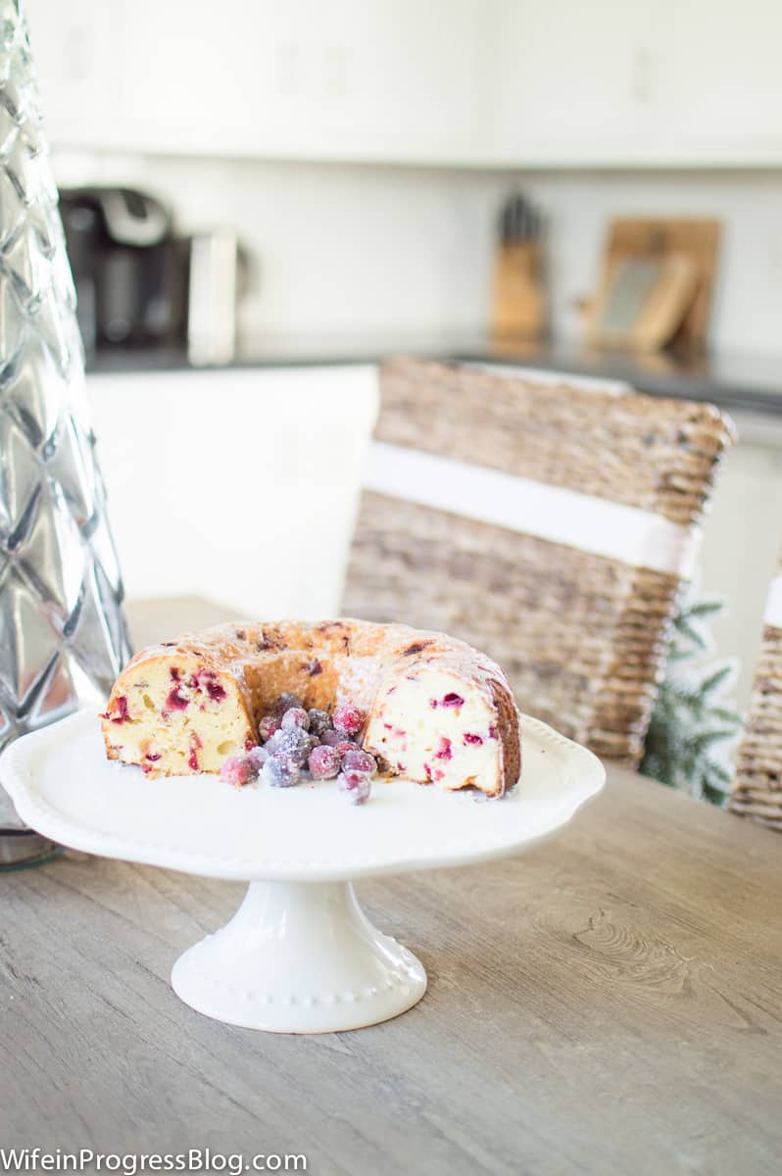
the coffee maker, width
A rough figure will do. Say it as you would aloud.
Answer: twenty-three centimetres
Before I do anything, I need to know how wide the knife block is. A rough figure will do. Say it as you would aloud.
Answer: twelve centimetres
